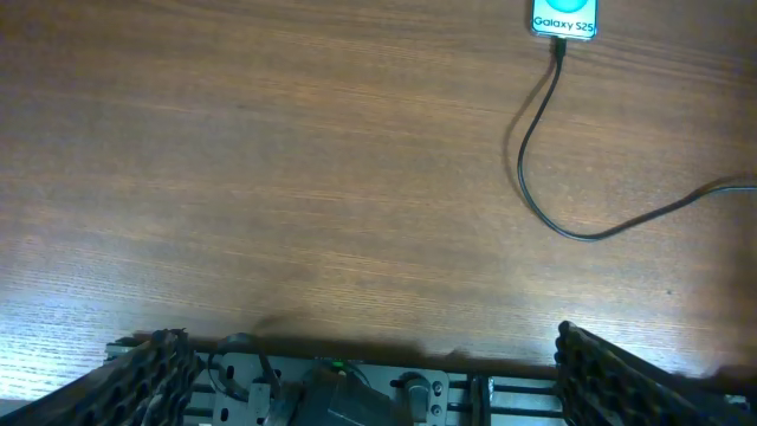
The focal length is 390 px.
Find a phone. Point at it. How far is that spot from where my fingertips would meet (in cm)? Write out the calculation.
Where the fingertips would meet: at (375, 349), depth ~ 9.5 cm
Phone: at (563, 18), depth ~ 40.1 cm
Forward = object depth - fingertip depth = 40.1 - 9.5 = 30.6 cm
Right of the fingertips ~ 19.5 cm
Down from the fingertips ~ -24.0 cm
Total distance = sqrt(forward**2 + right**2 + down**2) = sqrt(30.6**2 + 19.5**2 + (-24.0)**2) = 43.5 cm
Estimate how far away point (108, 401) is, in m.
0.066
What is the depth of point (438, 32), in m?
0.398
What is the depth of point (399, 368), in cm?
34.1
